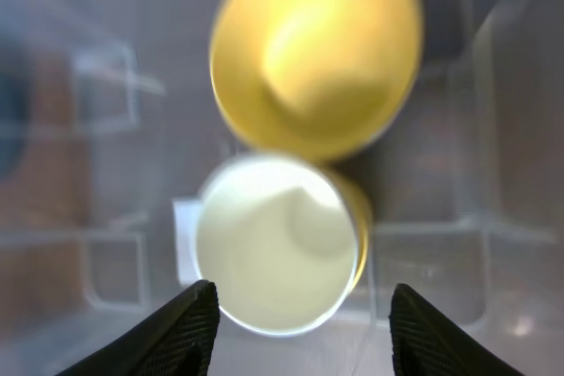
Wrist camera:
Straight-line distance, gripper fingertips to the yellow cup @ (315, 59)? 0.183m
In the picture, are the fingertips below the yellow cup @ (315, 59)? yes
